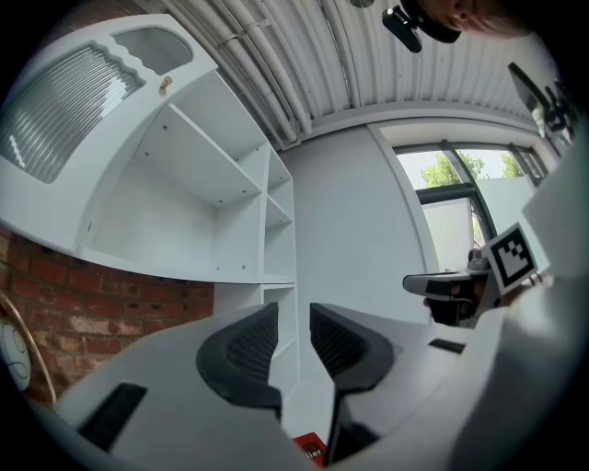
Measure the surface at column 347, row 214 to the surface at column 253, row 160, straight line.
0.752 m

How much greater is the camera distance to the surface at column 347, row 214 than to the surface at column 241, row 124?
0.508 m

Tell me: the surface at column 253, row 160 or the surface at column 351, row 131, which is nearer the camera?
the surface at column 253, row 160

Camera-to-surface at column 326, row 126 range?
1.222 m

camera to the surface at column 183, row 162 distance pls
0.318 m

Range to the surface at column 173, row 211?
0.379 m

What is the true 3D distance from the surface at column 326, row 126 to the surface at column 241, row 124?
1.124 m

